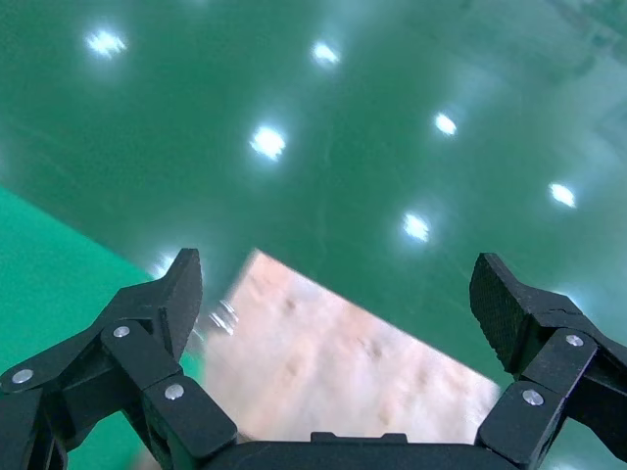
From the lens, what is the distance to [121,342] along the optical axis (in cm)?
9.6

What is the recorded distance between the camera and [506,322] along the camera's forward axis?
0.412ft

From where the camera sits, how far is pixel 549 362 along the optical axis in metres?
0.09

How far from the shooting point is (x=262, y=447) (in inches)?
2.73

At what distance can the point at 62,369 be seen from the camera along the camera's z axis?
8.9 centimetres

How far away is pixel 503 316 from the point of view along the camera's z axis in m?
0.13

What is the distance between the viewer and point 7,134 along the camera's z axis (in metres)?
0.52

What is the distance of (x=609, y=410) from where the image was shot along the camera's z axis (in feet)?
0.31

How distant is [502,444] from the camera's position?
0.07 meters
